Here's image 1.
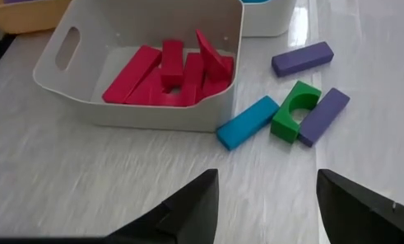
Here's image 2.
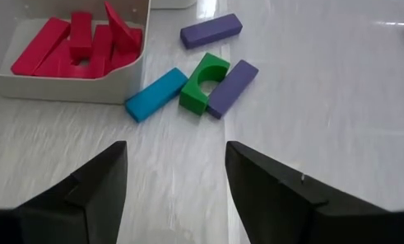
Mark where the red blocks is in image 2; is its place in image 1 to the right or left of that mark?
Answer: Right.
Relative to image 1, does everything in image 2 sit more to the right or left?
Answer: Left.
